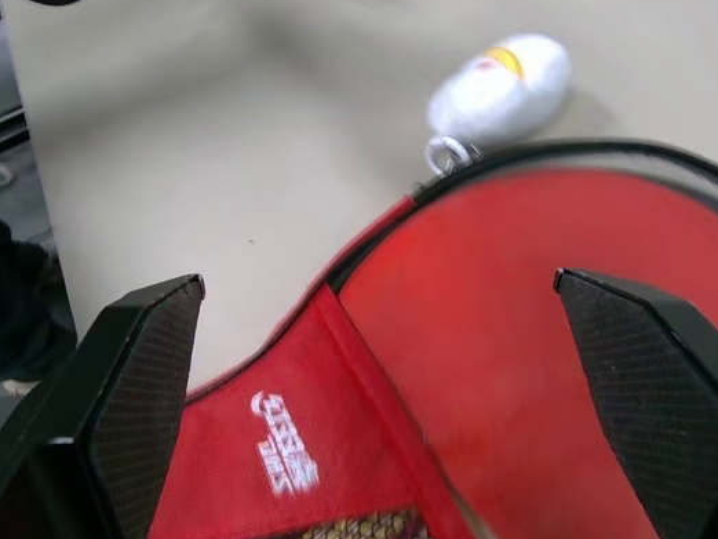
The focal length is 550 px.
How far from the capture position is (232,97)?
303 millimetres

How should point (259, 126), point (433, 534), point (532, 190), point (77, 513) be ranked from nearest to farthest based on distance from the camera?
point (77, 513)
point (433, 534)
point (532, 190)
point (259, 126)

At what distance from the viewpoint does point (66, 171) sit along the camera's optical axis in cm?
29.4

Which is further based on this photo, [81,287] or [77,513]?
[81,287]

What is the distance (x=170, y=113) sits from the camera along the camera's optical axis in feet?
0.997

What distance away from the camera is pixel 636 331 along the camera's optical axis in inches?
3.24

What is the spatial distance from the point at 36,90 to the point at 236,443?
291 millimetres

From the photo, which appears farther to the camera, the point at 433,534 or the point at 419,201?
the point at 419,201

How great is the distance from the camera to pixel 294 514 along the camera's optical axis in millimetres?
171

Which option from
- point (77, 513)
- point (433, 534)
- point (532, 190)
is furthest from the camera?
point (532, 190)

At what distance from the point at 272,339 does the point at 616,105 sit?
193 mm

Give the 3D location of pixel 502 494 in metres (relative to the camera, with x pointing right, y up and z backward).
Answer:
(0.043, -0.068, -0.170)

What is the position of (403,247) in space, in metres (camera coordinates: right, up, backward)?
(0.018, 0.009, -0.221)

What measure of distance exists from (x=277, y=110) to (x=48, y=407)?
0.252m

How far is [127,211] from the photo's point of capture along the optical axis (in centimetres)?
26.9

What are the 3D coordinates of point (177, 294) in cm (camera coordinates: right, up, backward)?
(-3.0, -0.4, -8.8)

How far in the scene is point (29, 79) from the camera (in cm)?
34.5

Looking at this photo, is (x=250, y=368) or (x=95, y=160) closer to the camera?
(x=250, y=368)

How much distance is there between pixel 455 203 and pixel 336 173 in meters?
0.064

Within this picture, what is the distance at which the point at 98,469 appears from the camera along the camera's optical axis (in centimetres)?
6.0

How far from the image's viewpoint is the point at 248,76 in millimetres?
310

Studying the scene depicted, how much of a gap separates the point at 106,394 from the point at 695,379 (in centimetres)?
7.1

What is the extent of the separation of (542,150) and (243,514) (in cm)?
18.2
